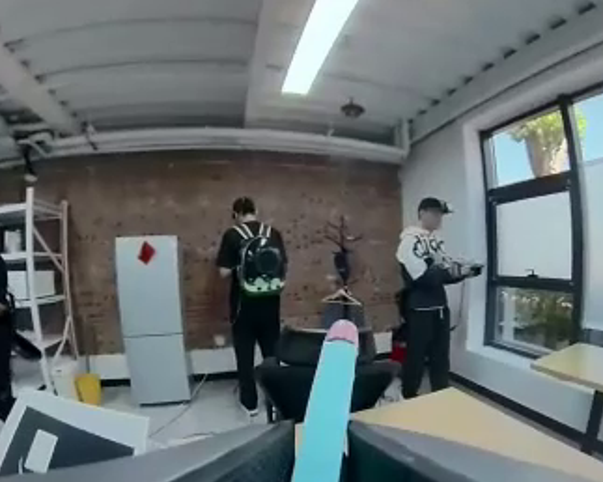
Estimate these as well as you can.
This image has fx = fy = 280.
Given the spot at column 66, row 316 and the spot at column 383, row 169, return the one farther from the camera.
Of the spot at column 66, row 316 and the spot at column 383, row 169, the one farther from the camera is the spot at column 383, row 169.

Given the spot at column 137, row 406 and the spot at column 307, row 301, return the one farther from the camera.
Of the spot at column 137, row 406 and the spot at column 307, row 301, the one farther from the camera is the spot at column 307, row 301.

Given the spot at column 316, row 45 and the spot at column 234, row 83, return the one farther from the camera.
Of the spot at column 316, row 45 and the spot at column 234, row 83, the one farther from the camera is the spot at column 234, row 83.

